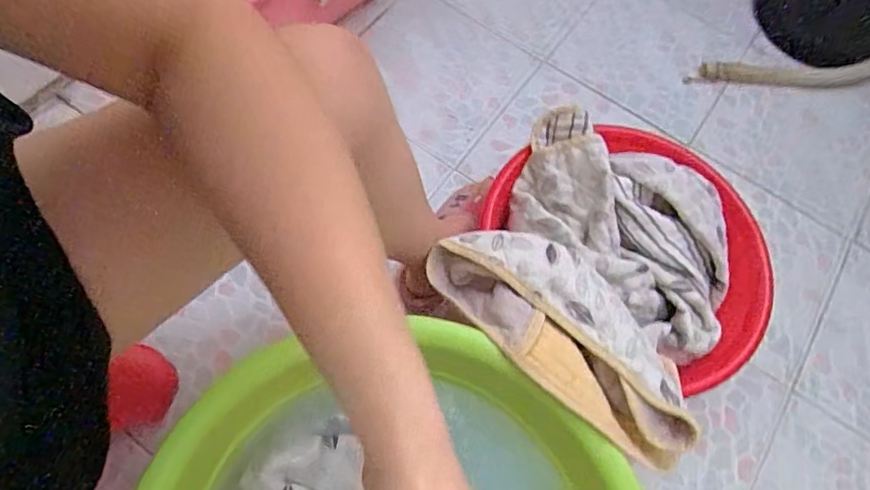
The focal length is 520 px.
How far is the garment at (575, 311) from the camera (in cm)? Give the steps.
Opposite edges: (441, 240), (691, 448)
True size ≈ 39.8 cm
Size in pixels = √((691 - 441)² + (448 - 240)²) = 325 px
Depth = focal length × true size / size in pixels = 520 × 39.8 / 325 = 63.7 cm
